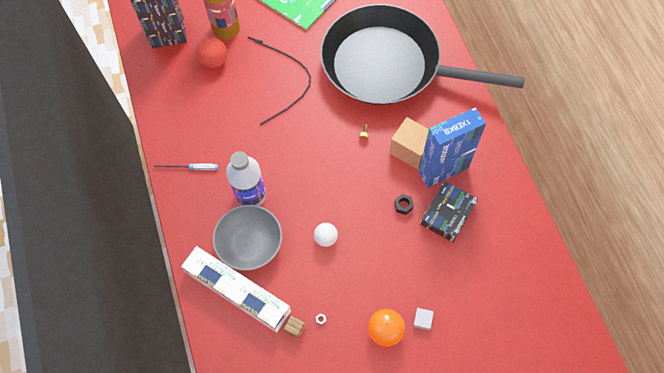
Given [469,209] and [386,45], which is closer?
[469,209]

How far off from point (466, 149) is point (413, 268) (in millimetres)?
232

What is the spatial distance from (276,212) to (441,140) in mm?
341

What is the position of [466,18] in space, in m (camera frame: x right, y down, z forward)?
(0.364, -0.457, 1.809)

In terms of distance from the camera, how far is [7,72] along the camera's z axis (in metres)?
1.132

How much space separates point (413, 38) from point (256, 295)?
63.2 centimetres

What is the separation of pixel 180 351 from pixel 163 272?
25.4cm

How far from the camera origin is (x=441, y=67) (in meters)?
1.317

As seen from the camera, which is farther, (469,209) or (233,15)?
(233,15)

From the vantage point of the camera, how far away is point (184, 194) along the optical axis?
1266 mm

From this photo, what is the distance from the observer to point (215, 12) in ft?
4.354

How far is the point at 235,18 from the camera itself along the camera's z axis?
137.1 centimetres

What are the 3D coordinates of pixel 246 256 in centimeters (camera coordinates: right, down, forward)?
(-15.5, 12.7, 120.9)

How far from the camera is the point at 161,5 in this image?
4.237ft

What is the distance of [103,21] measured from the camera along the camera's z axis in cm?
252.7

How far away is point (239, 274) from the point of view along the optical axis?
45.70 inches

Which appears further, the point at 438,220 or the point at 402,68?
the point at 402,68

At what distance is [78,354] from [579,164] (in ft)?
3.468

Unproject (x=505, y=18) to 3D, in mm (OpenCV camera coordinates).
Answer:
(410, -398, 1575)

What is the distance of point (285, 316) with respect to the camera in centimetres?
115.2

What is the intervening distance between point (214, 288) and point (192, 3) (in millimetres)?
655
